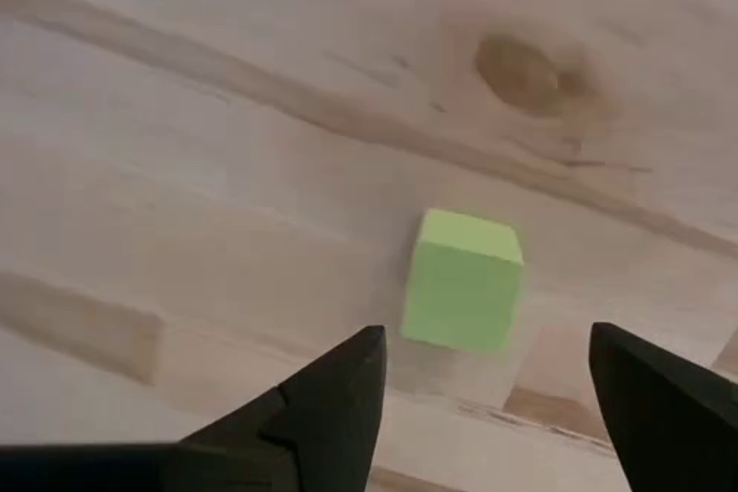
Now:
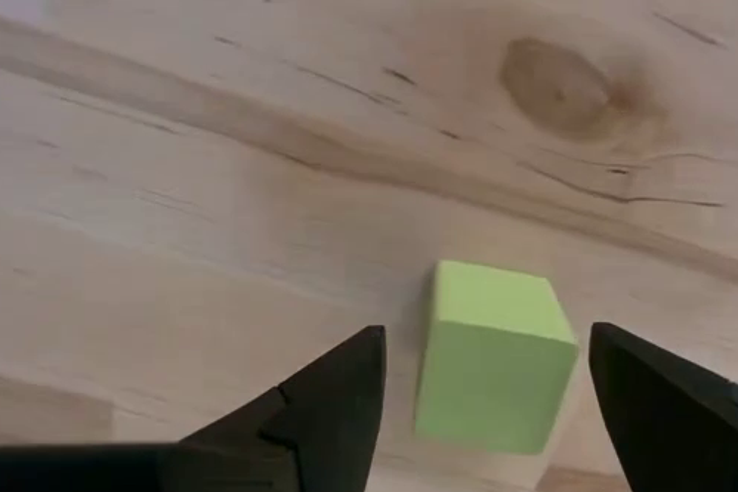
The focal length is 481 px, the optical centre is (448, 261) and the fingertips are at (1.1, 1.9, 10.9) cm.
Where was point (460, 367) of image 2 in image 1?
[436, 280]
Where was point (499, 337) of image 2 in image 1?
[465, 257]
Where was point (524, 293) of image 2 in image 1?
[490, 233]
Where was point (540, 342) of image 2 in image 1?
[498, 262]
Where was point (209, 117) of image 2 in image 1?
[257, 90]
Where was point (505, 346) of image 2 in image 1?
[470, 264]
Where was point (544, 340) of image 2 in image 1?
[502, 261]
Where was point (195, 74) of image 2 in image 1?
[249, 56]
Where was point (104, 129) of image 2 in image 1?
[178, 97]
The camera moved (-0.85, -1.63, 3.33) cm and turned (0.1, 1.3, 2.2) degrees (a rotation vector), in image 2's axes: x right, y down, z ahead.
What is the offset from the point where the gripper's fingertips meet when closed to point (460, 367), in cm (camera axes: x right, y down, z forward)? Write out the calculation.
Same point in image 1: (436, 280)
Lens distortion: small
With the camera's turn undone = (436, 280) rotated by (-0.1, -1.3, -2.2) degrees = (426, 282)
Disparity in y = 282 - 367 = -85 px
Pixels from centre = 282 - 261 = 21 px
Depth = (focal length · move down - pixels from centre · move ahead) / disparity = (481 · (-1.63) - 21 · 3.33) / (-85) = (-784.03 - 69.93) / (-85) = -853.96 / (-85) = 10.0 cm
Right of the camera = (x - centre x) · depth / focal length = (460 - 448) · 10.0 / 481 = 0.2 cm
Down from the camera = (y - centre y) · depth / focal length = (367 - 261) · 10.0 / 481 = 2.2 cm
From the fingertips = (right, down, depth) - fingertips = (0.2, 2.2, 10.0) - (1.1, 1.9, 10.9) = (-0.9, 0.3, -0.9) cm
Between the fingers? yes
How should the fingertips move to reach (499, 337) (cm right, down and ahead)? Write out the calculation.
Same point in image 1: (465, 257)
Lens distortion: small
With the camera's turn undone = (465, 257) rotated by (-0.1, -1.3, -2.2) degrees = (454, 257)
Disparity in y = 257 - 337 = -80 px
Pixels from centre = 257 - 261 = -4 px
Depth = (focal length · move down - pixels from centre · move ahead) / disparity = (481 · (-1.63) - (-4) · 3.33) / (-80) = (-784.03 - (-13.32)) / (-80) = -770.71 / (-80) = 9.6 cm
Right of the camera = (x - centre x) · depth / focal length = (499 - 448) · 9.6 / 481 = 1.0 cm
Down from the camera = (y - centre y) · depth / focal length = (337 - 261) · 9.6 / 481 = 1.5 cm
From the fingertips = (right, down, depth) - fingertips = (1.0, 1.5, 9.6) - (1.1, 1.9, 10.9) = (-0.1, -0.4, -1.3) cm
Between the fingers? yes
